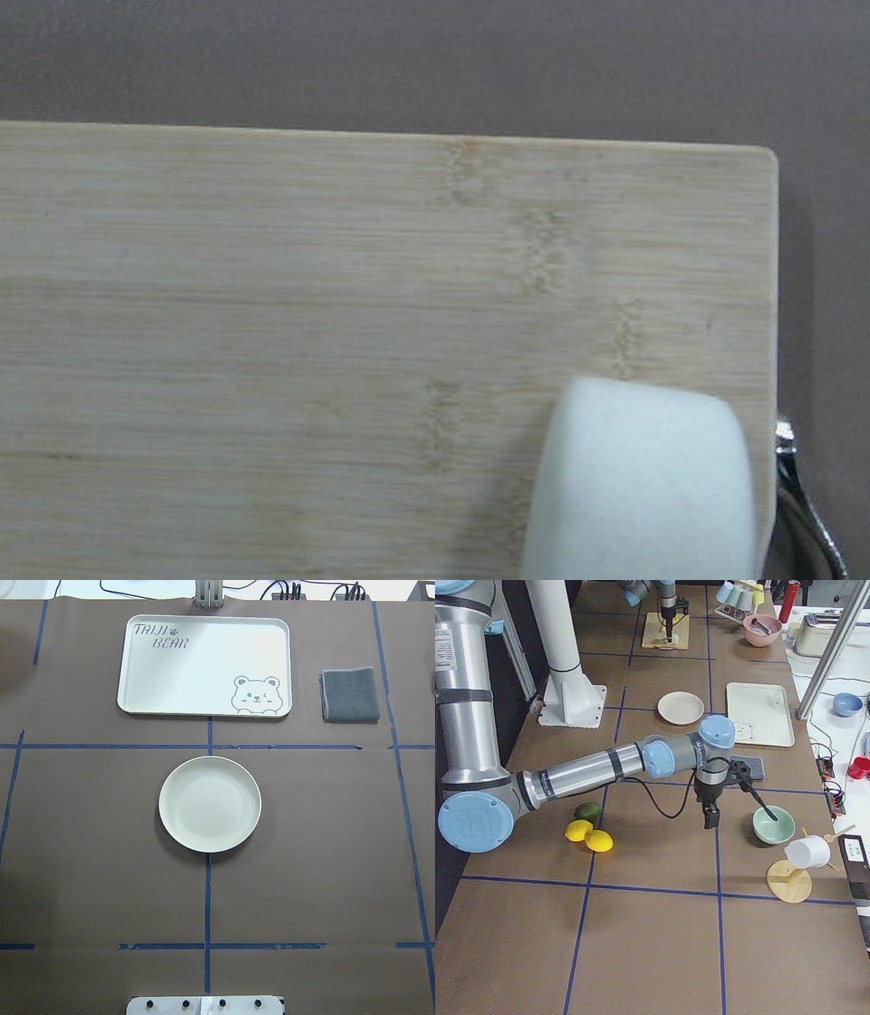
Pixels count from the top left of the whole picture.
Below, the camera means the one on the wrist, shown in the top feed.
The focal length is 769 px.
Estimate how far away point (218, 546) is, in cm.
16.5
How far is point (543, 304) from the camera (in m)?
0.167
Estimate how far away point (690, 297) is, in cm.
16.7
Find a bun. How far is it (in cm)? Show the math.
Position in the image: (640, 492)
Edge pixels: (536, 482), (753, 482)
Apparent size = 753 - 536 = 217 px
Physical size ≈ 3.8 cm
Distance from the camera = focal length × physical size / apparent size = 769 × 3.8 / 217 = 13.5 cm
